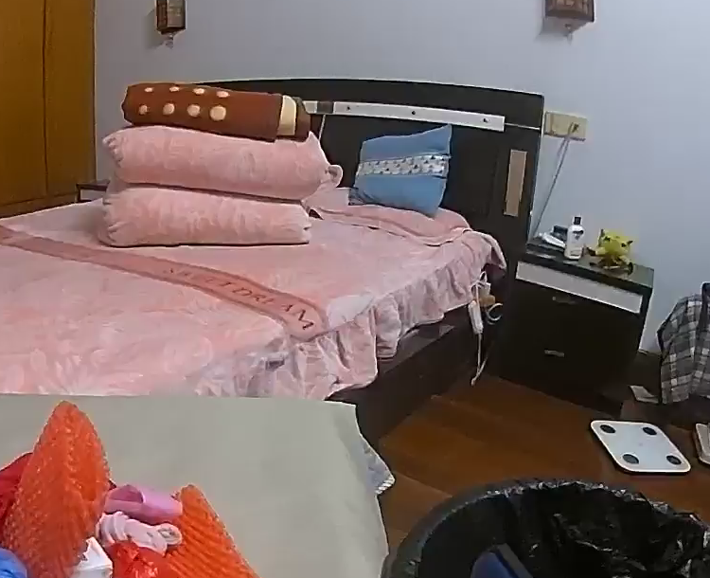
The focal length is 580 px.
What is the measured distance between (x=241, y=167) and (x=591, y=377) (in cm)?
132.7

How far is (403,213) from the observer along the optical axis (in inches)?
83.26

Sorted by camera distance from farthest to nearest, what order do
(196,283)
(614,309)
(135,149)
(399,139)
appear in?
(399,139), (614,309), (135,149), (196,283)

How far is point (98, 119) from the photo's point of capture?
3550 mm

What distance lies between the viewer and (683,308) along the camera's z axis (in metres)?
1.809

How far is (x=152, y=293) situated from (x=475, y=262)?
3.928 feet

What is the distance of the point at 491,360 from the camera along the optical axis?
2.092 meters

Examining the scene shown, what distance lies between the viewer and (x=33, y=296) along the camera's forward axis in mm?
1117

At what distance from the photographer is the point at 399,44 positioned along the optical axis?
96.31 inches

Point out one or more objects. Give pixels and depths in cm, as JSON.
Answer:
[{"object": "trash", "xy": [79, 560], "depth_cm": 28.2}]

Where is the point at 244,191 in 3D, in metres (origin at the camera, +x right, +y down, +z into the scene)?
(-0.304, -0.281, 1.630)

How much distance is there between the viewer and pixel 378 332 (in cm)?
143.9

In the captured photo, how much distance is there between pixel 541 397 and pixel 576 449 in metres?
0.337

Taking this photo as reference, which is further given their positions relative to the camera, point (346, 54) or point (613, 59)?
point (346, 54)

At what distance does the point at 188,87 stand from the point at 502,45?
1.326 metres

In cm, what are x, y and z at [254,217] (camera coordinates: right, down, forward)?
(-27.9, -20.5, 163.1)

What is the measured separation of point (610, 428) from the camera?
69.20 inches

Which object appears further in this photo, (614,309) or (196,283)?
(614,309)
